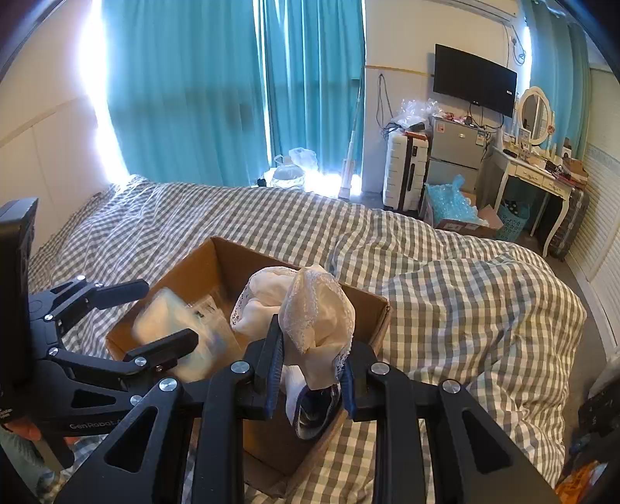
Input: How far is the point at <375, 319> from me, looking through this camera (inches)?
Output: It's about 8.6 inches away.
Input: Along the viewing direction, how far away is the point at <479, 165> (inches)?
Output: Close to 51.0 inches.
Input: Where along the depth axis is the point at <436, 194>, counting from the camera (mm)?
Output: The depth is 1291 millimetres.
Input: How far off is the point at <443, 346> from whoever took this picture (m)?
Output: Roughly 0.235 metres.
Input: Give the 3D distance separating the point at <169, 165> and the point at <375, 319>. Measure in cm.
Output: My estimate is 143.5 centimetres.
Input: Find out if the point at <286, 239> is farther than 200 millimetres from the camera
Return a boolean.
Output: True
